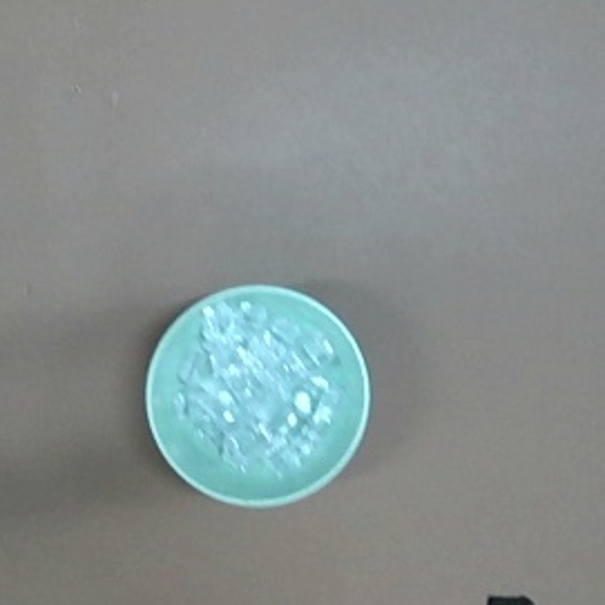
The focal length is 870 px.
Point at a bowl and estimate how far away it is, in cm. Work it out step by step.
Position in the image: (173, 431)
Opposite edges: (146, 397), (369, 397)
Apparent span = 369 - 146 = 223 px
Actual span ≈ 13.8 cm
Distance from the camera = focal length · actual span / apparent span = 870 · 13.8 / 223 = 53.8 cm
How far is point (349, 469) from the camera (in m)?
0.586
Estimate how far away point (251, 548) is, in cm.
58.6
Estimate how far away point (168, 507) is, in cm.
58.0
